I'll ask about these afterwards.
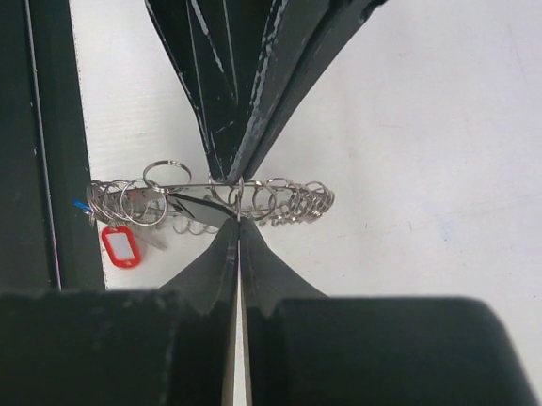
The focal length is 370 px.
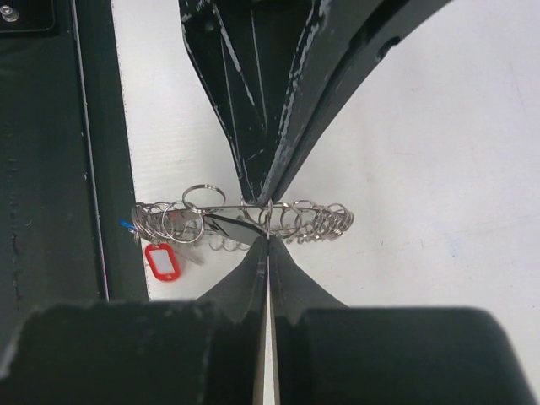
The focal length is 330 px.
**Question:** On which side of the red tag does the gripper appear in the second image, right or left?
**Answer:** Right.

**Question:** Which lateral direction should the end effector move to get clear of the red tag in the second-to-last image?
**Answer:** Right.

